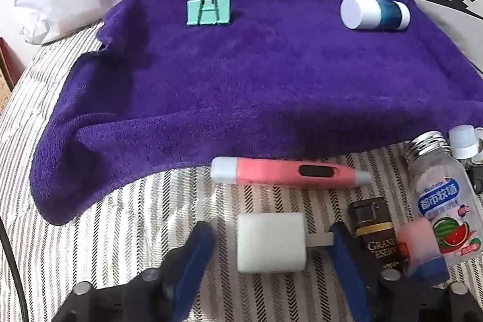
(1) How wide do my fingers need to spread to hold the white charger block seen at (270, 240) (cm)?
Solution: 2.9
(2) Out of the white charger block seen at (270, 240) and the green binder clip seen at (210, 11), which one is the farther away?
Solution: green binder clip
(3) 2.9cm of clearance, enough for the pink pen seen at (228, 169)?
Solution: yes
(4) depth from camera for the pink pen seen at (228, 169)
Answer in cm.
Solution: 12.6
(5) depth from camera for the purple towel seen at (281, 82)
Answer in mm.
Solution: 173
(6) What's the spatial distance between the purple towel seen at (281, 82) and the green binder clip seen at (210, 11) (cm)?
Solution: 11.1
